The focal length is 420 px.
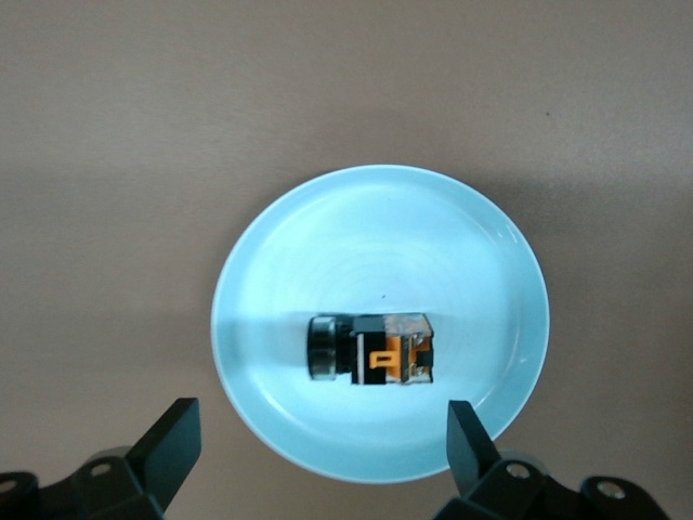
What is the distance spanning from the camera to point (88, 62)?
219 mm

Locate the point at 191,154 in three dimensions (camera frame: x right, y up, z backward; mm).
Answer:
(-87, 61, -230)

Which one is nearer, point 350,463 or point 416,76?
point 416,76

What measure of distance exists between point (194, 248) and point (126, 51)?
0.357 ft

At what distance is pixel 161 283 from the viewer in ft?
0.80

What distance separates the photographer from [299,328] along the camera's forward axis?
9.67 inches

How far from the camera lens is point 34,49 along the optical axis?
0.22m

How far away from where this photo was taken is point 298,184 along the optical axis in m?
0.23

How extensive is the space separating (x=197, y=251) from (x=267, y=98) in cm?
9.5

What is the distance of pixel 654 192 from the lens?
0.24 metres

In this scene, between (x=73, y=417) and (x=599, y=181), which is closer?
(x=599, y=181)

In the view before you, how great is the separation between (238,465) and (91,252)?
161mm

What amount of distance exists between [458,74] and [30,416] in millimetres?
328

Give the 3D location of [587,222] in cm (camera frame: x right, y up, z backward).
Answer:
(13.7, 2.4, -24.0)

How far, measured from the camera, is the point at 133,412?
0.26 meters

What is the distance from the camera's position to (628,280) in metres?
0.25
